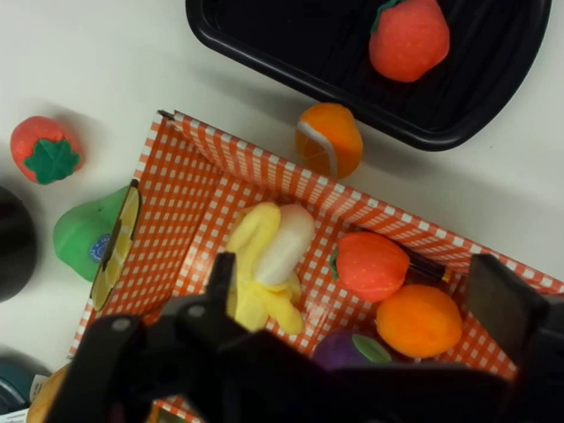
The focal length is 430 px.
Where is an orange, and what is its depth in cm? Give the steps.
Location: (420, 324)
Edges: (388, 344), (452, 300)
Size in the image = √((452 - 388)² + (344 - 300)²) = 78 px
Physical size ≈ 5.4 cm
Depth = focal length × physical size / size in the image = 430 × 5.4 / 78 = 29.8 cm
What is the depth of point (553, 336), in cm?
9.7
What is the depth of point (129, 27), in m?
0.361
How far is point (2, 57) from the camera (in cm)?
38.3
